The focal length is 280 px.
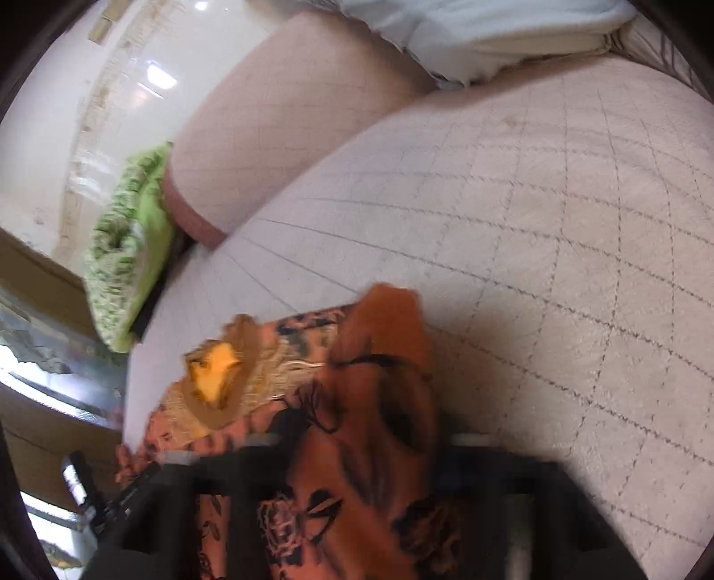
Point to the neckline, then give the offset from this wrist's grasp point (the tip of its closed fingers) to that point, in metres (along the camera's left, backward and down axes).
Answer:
[214,374], offset (0.133, -0.088, 0.019)

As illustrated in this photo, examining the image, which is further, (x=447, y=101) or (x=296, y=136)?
(x=296, y=136)

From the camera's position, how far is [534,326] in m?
0.109

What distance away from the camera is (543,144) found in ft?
0.438

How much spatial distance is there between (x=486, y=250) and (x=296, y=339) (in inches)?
5.16

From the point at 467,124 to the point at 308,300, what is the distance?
8.12 inches

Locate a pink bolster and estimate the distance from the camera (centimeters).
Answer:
(267,133), 30.5 centimeters

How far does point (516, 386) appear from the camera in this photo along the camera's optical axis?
0.345ft

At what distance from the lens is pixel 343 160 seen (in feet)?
0.941

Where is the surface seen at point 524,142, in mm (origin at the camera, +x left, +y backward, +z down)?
(-118, -144, -124)

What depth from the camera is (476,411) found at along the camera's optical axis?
0.366ft

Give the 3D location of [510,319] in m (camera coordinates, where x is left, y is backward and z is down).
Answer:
(-0.071, -0.118, 0.003)

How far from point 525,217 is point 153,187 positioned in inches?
25.70

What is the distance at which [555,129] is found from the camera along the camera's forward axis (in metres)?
0.130

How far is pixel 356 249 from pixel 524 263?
0.120m

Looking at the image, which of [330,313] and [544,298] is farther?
[330,313]

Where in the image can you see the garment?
(375, 401)

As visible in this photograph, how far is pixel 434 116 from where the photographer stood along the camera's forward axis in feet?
0.722

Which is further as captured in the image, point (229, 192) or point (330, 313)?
point (229, 192)

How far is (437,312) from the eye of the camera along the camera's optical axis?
0.143m
